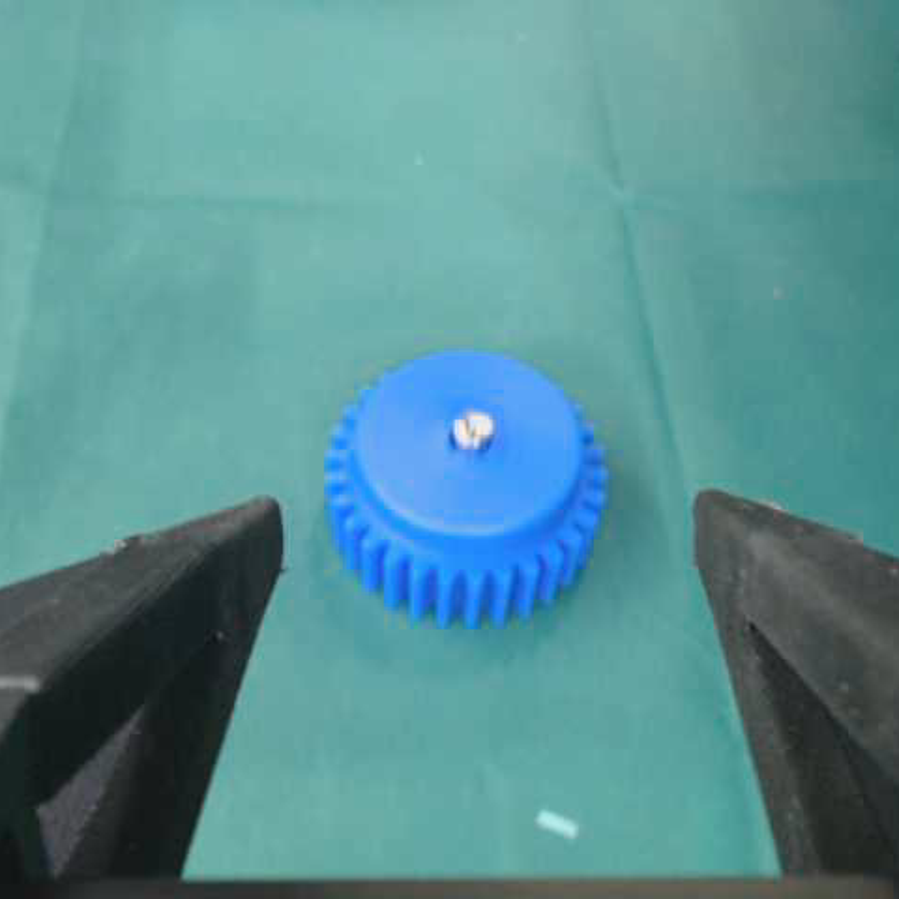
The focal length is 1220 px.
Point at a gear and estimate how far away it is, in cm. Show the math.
Pixel: (463, 467)
Endpoints: (326, 489), (605, 489)
Size in the image = 605 - 326 = 279 px
Real size ≈ 8.7 cm
Depth = focal length · real size / size in the image = 1220 · 8.7 / 279 = 38.0 cm
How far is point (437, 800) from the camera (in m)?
0.349
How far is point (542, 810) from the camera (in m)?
0.351
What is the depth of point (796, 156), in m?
0.525
